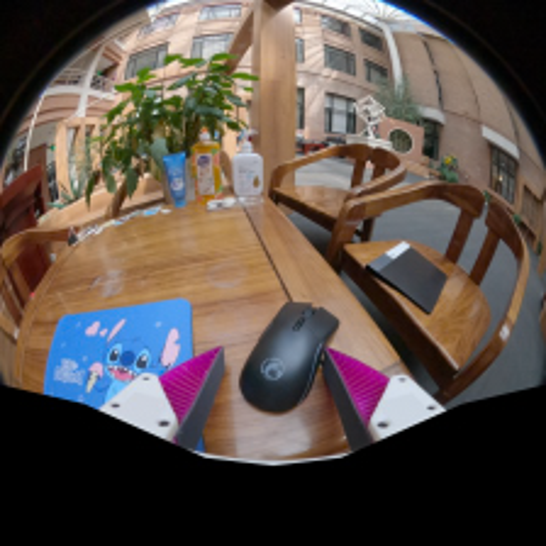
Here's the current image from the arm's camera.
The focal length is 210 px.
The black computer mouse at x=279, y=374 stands 38 millimeters high.
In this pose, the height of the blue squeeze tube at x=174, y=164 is 150 millimeters.
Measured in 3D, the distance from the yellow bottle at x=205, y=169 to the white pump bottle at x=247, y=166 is 116 millimeters.
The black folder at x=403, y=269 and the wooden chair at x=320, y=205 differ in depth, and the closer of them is the black folder.
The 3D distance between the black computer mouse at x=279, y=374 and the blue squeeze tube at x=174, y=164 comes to 577 millimeters.
